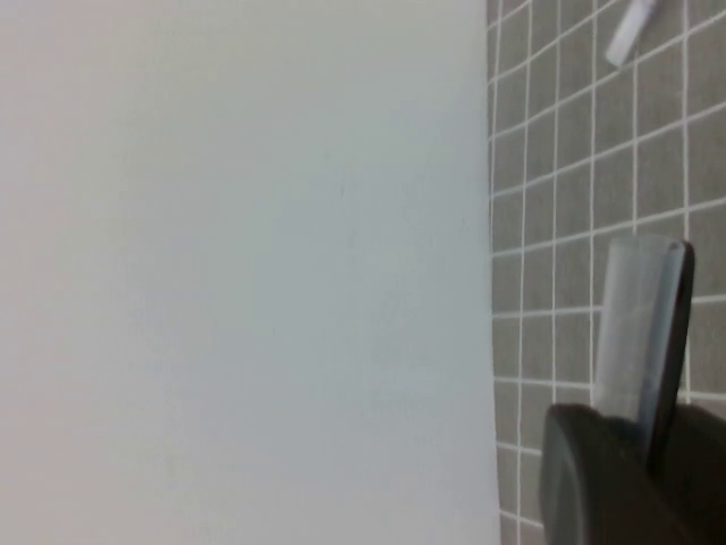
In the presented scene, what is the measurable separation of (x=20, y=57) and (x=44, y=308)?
6.78 inches

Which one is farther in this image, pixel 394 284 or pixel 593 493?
pixel 394 284

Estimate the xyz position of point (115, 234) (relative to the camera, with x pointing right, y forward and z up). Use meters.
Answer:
(-0.171, 0.483, 0.033)

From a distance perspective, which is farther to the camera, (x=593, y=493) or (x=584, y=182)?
(x=584, y=182)

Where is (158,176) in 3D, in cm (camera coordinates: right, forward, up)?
(-14.5, 49.9, 7.6)

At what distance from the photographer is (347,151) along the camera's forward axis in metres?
0.558

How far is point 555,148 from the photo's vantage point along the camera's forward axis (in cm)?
53.2

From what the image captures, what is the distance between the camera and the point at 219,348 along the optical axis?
0.502 metres

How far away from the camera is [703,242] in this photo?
39.1 centimetres

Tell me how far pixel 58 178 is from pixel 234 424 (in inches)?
8.29

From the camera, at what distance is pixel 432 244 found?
0.582 meters

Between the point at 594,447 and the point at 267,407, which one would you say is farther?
the point at 267,407

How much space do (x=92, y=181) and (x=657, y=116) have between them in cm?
37.8

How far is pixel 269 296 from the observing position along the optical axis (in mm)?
521

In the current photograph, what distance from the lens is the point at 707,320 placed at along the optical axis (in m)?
0.384

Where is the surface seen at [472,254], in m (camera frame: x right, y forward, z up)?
(0.099, 0.596, 0.023)

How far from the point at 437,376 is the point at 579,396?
0.122 m

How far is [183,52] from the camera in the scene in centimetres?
51.5

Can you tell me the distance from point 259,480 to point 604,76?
380mm

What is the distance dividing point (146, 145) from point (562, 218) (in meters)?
0.310

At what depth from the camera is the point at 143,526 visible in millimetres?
468
